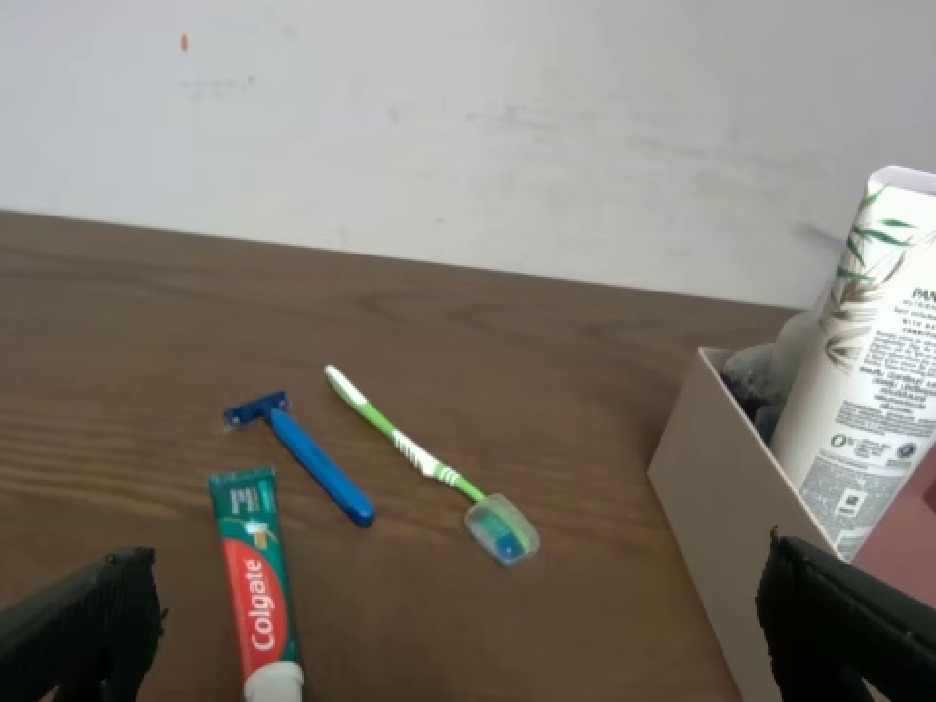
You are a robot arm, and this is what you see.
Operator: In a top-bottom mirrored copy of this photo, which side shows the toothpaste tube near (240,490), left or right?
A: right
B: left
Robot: B
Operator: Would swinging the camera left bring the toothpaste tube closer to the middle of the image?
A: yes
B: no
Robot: A
